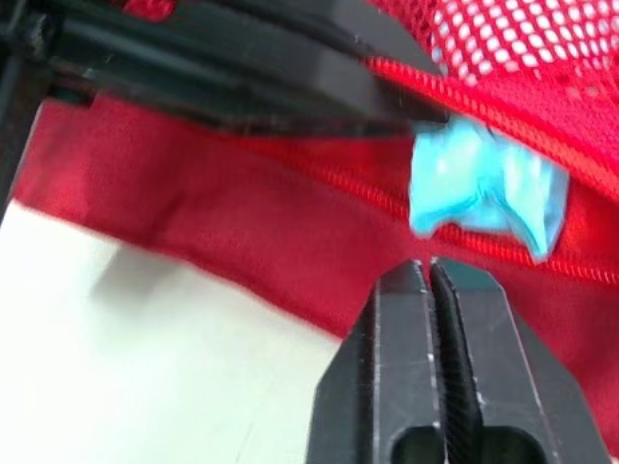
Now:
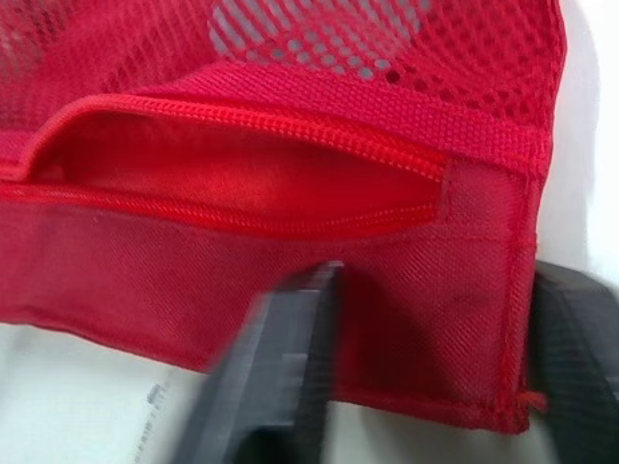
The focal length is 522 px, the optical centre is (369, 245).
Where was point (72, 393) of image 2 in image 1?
[230, 440]
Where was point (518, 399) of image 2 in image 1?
on the gripper
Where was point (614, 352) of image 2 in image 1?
on the gripper
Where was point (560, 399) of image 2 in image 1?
on the gripper
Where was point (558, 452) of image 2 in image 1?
on the gripper
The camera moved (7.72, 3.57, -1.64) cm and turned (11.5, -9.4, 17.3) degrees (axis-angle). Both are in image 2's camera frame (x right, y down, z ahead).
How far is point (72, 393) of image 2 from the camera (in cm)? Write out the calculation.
Match in image 1: (230, 440)
Lens distortion: small
Corrected for the turn = (230, 440) rotated by (-11.5, 9.4, -17.3) degrees = (393, 587)
Disparity in x = 393 - 72 = 321 px
Pixels from centre = 393 - 369 = 24 px
Depth = (focal length * move right - pixels from centre * move ahead) / disparity = (522 * 7.72 - 24 * (-1.64)) / 321 = (4029.84 - (-39.36)) / 321 = 4069.2 / 321 = 12.7 cm
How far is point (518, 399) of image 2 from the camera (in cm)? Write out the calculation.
Match in image 1: it moves with the camera, so can't triangulate
Estimated depth ≈ 8.0 cm
